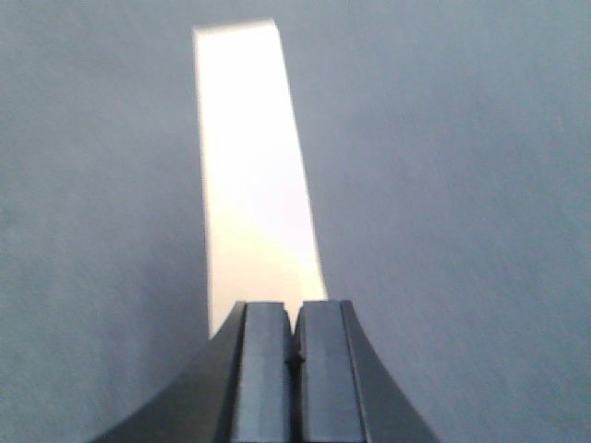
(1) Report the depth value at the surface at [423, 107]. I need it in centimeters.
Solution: About 47.9 cm.
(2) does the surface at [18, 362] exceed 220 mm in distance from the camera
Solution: Yes.
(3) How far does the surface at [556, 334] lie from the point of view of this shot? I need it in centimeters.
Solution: About 35.8 cm.
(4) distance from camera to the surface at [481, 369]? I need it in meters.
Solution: About 0.344 m.
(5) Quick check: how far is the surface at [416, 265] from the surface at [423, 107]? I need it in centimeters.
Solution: About 18.1 cm.
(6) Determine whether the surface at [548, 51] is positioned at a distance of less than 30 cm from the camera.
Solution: No.
